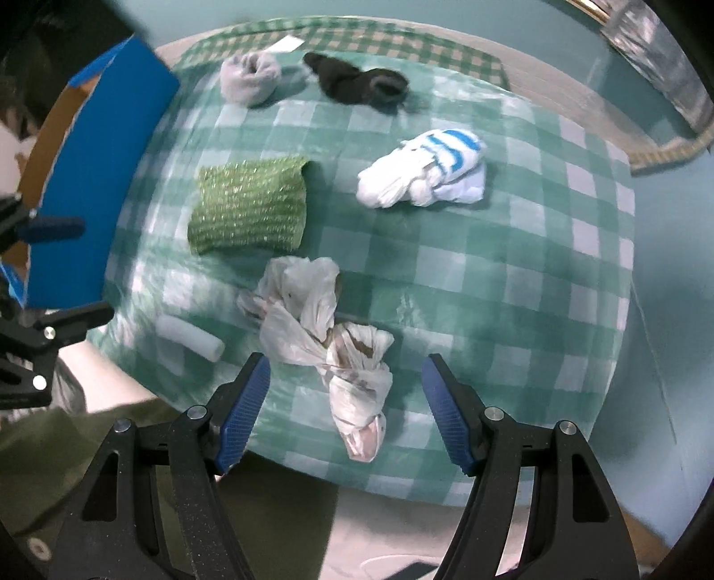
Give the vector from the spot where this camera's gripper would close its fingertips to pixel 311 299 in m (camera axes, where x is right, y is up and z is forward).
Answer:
(-0.021, 0.030, 0.034)

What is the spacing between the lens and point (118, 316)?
22.0 cm

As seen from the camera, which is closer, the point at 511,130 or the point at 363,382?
the point at 363,382

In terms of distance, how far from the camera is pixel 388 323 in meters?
0.190

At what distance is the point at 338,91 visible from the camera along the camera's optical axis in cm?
19.2

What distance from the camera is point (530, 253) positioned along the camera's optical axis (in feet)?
0.591

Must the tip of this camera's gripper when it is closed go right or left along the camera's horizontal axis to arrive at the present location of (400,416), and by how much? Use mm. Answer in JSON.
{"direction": "right", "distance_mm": 39}

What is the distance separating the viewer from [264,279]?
0.192 metres

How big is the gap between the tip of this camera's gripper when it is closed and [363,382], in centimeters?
3.1

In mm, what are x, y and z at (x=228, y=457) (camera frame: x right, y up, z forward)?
(-34, -49, 64)

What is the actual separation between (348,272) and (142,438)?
6.41 inches

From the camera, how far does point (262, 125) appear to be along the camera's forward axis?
21.6 cm

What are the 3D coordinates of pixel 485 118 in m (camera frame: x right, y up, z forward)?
(0.127, 0.155, 0.192)

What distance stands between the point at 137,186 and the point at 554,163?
43.2cm

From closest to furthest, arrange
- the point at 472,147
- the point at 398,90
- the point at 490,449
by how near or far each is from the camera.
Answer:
the point at 490,449, the point at 472,147, the point at 398,90

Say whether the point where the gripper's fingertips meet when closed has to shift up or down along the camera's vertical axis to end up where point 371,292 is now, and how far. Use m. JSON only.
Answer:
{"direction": "up", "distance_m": 0.033}

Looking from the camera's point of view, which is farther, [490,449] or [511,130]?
[511,130]

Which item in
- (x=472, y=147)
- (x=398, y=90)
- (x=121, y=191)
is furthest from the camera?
(x=121, y=191)

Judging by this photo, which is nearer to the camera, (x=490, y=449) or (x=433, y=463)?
(x=490, y=449)

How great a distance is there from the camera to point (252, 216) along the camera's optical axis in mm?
195

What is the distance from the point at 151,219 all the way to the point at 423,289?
0.264 m

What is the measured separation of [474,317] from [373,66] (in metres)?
0.253

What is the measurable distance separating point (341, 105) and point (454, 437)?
0.254m

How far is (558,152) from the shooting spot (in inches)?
7.11

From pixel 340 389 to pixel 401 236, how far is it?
0.370 feet

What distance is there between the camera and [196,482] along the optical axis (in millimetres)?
45

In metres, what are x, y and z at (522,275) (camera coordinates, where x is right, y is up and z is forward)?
(0.136, 0.009, 0.180)
